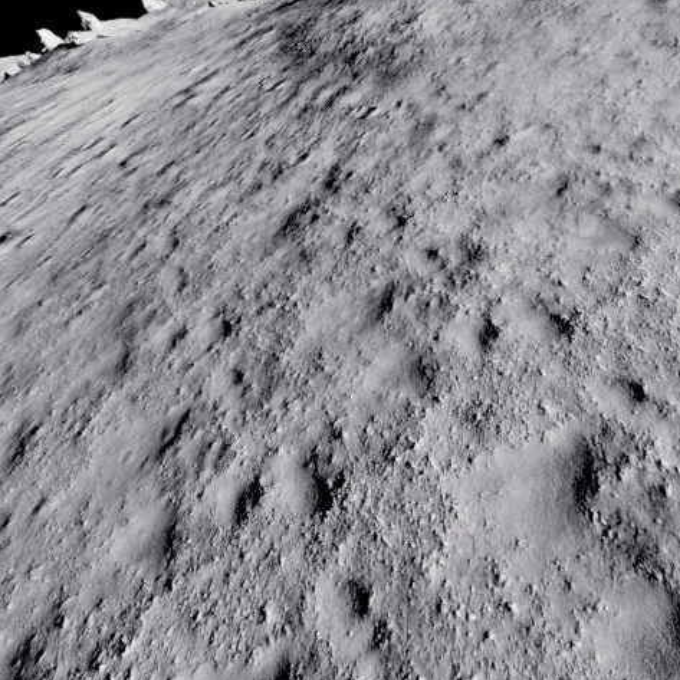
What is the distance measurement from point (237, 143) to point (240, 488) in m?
12.1

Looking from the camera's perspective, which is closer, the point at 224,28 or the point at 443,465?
the point at 443,465

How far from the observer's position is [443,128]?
37.9ft

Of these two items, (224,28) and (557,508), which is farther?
(224,28)

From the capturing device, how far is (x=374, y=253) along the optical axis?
903cm

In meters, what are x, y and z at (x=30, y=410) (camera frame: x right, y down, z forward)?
(-5.86, 1.35, 8.95)

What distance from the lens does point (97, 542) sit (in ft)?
20.9

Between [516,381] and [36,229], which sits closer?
[516,381]

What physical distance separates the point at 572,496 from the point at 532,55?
41.9ft

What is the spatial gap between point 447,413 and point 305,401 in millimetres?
2170

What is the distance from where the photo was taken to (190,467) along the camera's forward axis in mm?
6800

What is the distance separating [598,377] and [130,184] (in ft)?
48.7

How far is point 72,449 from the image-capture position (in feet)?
25.8

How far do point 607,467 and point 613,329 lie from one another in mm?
2115

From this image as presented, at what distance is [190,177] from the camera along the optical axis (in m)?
14.2

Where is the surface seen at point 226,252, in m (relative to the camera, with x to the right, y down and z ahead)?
(-2.58, -2.00, 10.71)

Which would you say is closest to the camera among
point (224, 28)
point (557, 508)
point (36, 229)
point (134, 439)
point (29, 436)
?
point (557, 508)

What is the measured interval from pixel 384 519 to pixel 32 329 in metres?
9.70

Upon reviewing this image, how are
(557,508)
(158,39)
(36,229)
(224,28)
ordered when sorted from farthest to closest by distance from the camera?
(158,39) > (224,28) > (36,229) > (557,508)

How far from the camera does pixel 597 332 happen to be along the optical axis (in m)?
6.27

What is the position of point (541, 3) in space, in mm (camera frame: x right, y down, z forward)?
(6674, -11086, 15247)

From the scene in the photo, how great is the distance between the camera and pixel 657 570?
4.25m

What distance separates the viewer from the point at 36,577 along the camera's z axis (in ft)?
20.7
